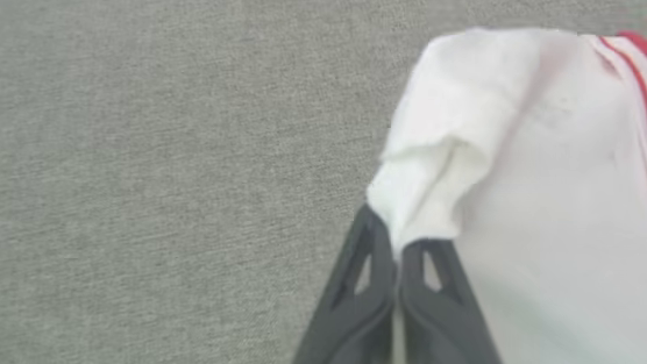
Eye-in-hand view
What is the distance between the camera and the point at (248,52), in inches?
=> 10.5 inches
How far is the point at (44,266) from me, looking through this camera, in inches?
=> 8.7 inches
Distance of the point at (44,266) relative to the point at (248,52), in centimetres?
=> 11.9 centimetres
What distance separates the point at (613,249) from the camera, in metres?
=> 0.172 metres
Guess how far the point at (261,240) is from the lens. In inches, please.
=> 8.3 inches
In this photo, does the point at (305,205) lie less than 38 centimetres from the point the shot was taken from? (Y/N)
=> Y
